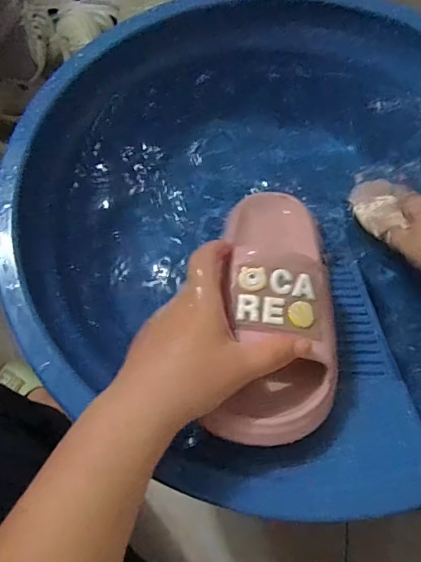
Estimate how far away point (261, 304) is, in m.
0.33
